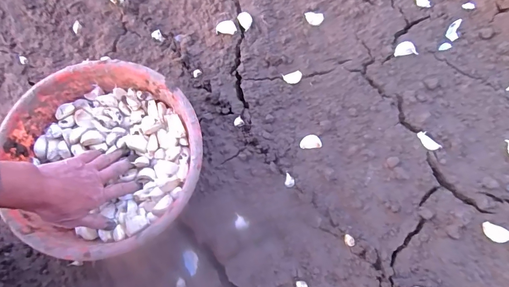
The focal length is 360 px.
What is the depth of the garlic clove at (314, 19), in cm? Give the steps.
Edge pixels: (305, 18), (324, 18)
Actual size ~ 3.5 cm
Apparent size = 324 - 305 = 19 px
Distance from the camera = focal length * actual size / apparent size = 360 * 3.5 / 19 = 66.3 cm
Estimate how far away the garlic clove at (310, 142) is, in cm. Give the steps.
Edge pixels: (299, 144), (321, 142)
Actual size ~ 3.7 cm
Apparent size = sqrt((321 - 299)**2 + (144 - 142)**2) = 22 px
Distance from the camera = focal length * actual size / apparent size = 360 * 3.7 / 22 = 60.5 cm
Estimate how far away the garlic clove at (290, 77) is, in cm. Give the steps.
Edge pixels: (283, 80), (302, 73)
Actual size ~ 3.4 cm
Apparent size = sqrt((302 - 283)**2 + (80 - 73)**2) = 20 px
Distance from the camera = focal length * actual size / apparent size = 360 * 3.4 / 20 = 61.2 cm
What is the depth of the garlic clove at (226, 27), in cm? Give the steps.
Edge pixels: (215, 27), (237, 29)
Actual size ~ 4.0 cm
Apparent size = sqrt((237 - 215)**2 + (29 - 27)**2) = 22 px
Distance from the camera = focal length * actual size / apparent size = 360 * 4.0 / 22 = 65.5 cm
